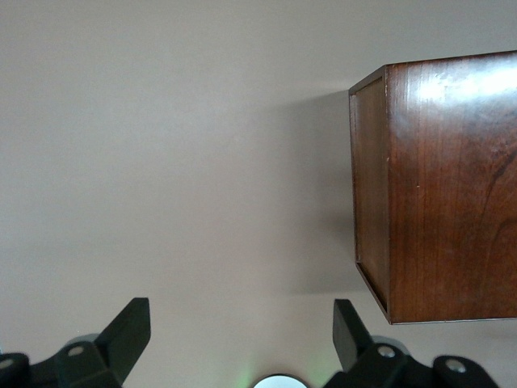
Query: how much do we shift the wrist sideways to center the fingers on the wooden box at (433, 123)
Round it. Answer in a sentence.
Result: The side-to-side move that centers the gripper on the wooden box is 22 centimeters right.
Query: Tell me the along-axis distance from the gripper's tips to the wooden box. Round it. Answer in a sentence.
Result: Projected onto the approach axis, the distance from the fingertips to the wooden box comes to 23 centimeters.
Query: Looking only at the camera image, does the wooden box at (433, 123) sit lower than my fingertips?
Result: No.
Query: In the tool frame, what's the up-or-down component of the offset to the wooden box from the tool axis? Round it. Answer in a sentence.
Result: The gripper's vertical error to the wooden box, expressed in its own frame, is 13 centimeters up.
